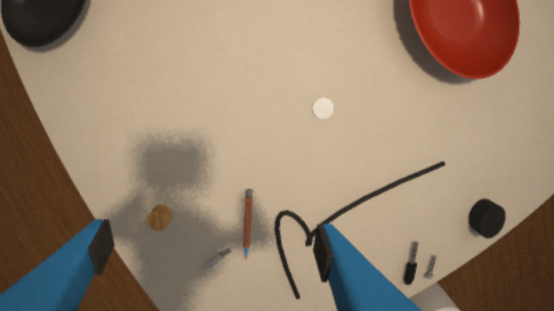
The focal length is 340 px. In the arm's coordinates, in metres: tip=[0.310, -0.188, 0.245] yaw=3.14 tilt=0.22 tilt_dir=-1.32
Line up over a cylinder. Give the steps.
Cylinder: pixel (158, 217)
Where the gripper would land: (238, 143)
Error right in the image ≈ -0.083 m
Error up in the image ≈ -0.077 m
Image right, in the arm's axes = (cos(yaw), sin(yaw)) = (cos(3.14), sin(3.14)) = (-1.000, 0.002)
Image up, in the arm's axes = (-sin(yaw), cos(yaw)) = (-0.002, -1.000)
Move = error right · image right + error up · image up = -0.083 · (-1.000, 0.002) + (-0.077) · (-0.002, -1.000) = (0.083, 0.077) m
Target = tip + move = (0.310, -0.188) + (0.083, 0.077) = (0.393, -0.111) m
Distance to move = √(0.083² + 0.077²) = 0.113 m
Lined up to begin with (within 0.02 m)? 0.113 ≥ 0.02, so no
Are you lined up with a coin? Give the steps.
Coin: pixel (323, 108)
Where the gripper would land: (238, 143)
Error right in the image ≈ 0.086 m
Error up in the image ≈ 0.038 m
Image right, in the arm's axes = (cos(yaw), sin(yaw)) = (cos(3.14), sin(3.14)) = (-1.000, 0.002)
Image up, in the arm's axes = (-sin(yaw), cos(yaw)) = (-0.002, -1.000)
Move = error right · image right + error up · image up = 0.086 · (-1.000, 0.002) + 0.038 · (-0.002, -1.000) = (-0.086, -0.038) m
Target = tip + move = (0.310, -0.188) + (-0.086, -0.038) = (0.224, -0.226) m
Distance to move = √((-0.086)² + (-0.038)²) = 0.094 m
Lined up (within 0.02 m)? 0.094 ≥ 0.02, so no
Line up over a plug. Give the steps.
Plug: pixel (215, 259)
Where the gripper would land: (238, 143)
Error right in the image ≈ -0.024 m
Error up in the image ≈ -0.132 m
Image right, in the arm's axes = (cos(yaw), sin(yaw)) = (cos(3.14), sin(3.14)) = (-1.000, 0.002)
Image up, in the arm's axes = (-sin(yaw), cos(yaw)) = (-0.002, -1.000)
Move = error right · image right + error up · image up = -0.024 · (-1.000, 0.002) + (-0.132) · (-0.002, -1.000) = (0.024, 0.132) m
Target = tip + move = (0.310, -0.188) + (0.024, 0.132) = (0.334, -0.056) m
Distance to move = √(0.024² + 0.132²) = 0.134 m
Lined up to begin with (within 0.02 m)? 0.134 ≥ 0.02, so no
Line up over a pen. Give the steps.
Pen: pixel (247, 221)
Where the gripper would land: (238, 143)
Error right in the image ≈ 0.011 m
Error up in the image ≈ -0.083 m
Image right, in the arm's axes = (cos(yaw), sin(yaw)) = (cos(3.14), sin(3.14)) = (-1.000, 0.002)
Image up, in the arm's axes = (-sin(yaw), cos(yaw)) = (-0.002, -1.000)
Move = error right · image right + error up · image up = 0.011 · (-1.000, 0.002) + (-0.083) · (-0.002, -1.000) = (-0.011, 0.083) m
Target = tip + move = (0.310, -0.188) + (-0.011, 0.083) = (0.299, -0.105) m
Distance to move = √((-0.011)² + 0.083²) = 0.084 m
Lined up to begin with (within 0.02 m)? 0.084 ≥ 0.02, so no
